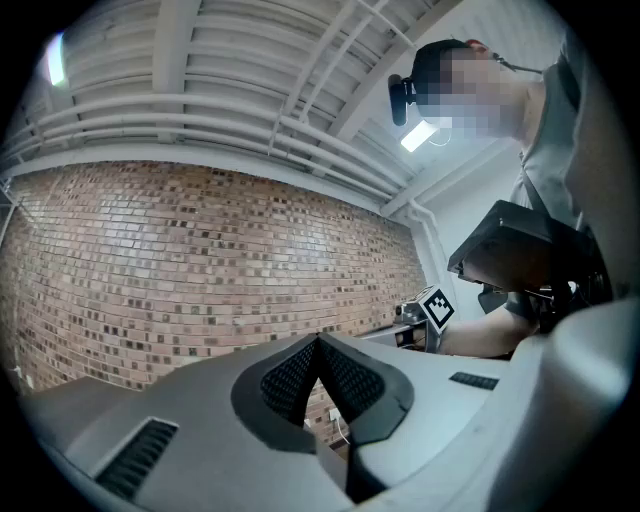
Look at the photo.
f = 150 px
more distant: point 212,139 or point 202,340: point 212,139
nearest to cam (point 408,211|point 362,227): point 362,227
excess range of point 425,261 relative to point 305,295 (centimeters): 138.5
